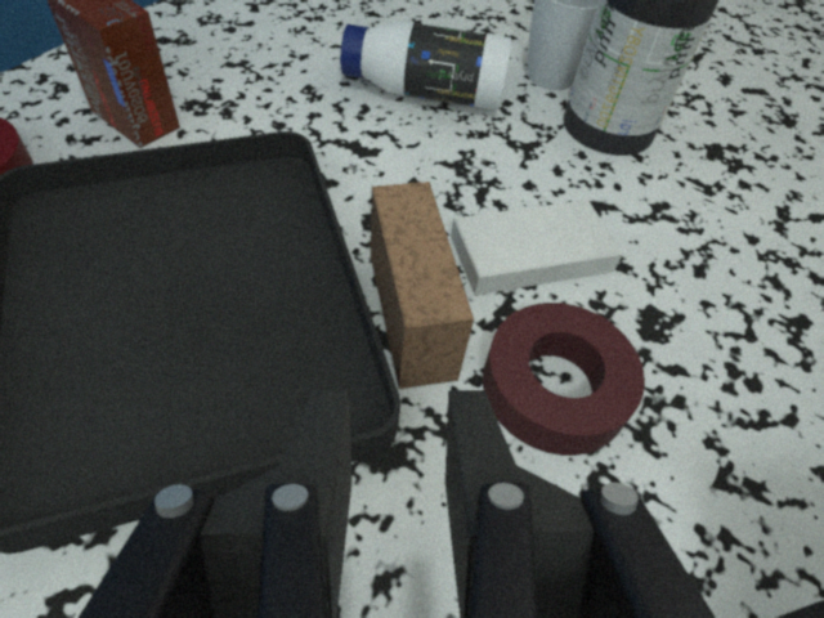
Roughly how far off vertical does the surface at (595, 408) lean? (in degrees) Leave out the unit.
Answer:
90
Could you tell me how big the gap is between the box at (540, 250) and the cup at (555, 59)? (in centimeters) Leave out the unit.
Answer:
11.8
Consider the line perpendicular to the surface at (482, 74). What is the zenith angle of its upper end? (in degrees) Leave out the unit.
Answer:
64
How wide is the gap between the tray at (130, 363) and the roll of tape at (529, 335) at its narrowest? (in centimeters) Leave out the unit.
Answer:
3.9
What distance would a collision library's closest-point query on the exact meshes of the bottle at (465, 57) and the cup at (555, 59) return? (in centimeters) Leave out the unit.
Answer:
1.9
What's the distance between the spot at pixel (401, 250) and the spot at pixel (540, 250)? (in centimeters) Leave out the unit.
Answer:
8.4
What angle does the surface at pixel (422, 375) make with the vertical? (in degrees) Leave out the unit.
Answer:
0
